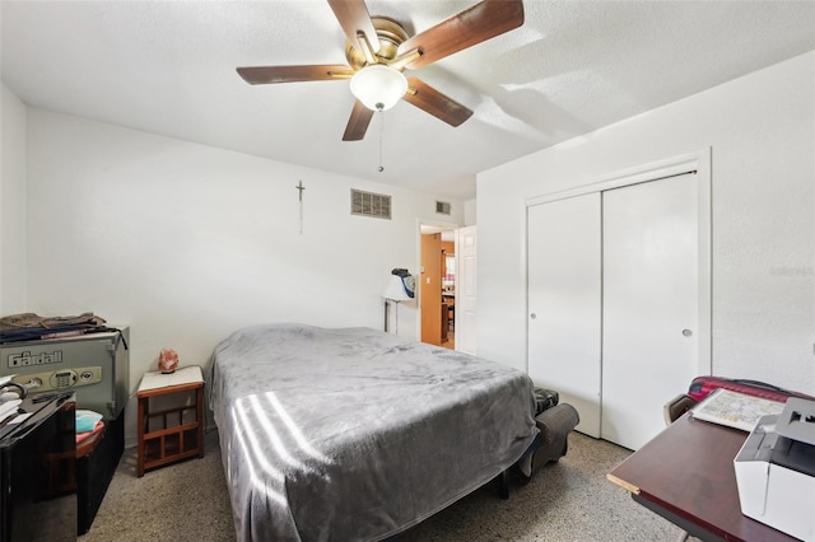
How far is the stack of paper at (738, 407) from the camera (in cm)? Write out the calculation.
Edge pixels: (691, 413), (785, 403)
True size ≈ 38.6 cm
Size in the image = √((785 − 691)² + (413 − 403)²) = 95 px
Focal length ≈ 310 px
Distance = focal length × true size / size in the image = 310 × 38.6 / 95 = 126.0 cm
